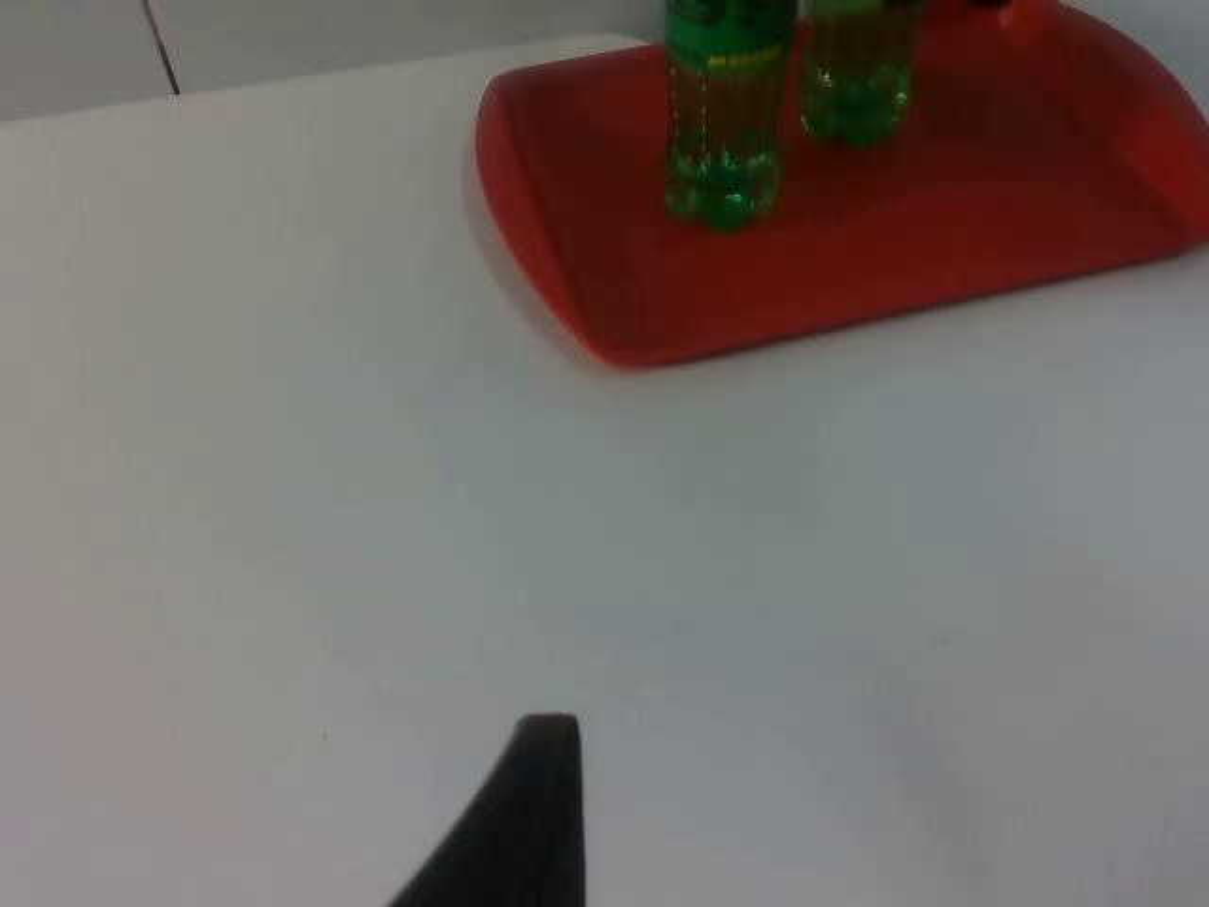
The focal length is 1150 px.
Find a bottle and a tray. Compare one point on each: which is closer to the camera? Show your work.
Bottle: pixel (728, 46), depth ≈ 52.7 cm
Tray: pixel (1047, 159), depth ≈ 65.2 cm
Depths: 52.7 < 65.2
Answer: bottle
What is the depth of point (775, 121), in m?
0.585
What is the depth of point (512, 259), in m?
0.610
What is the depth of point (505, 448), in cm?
52.4
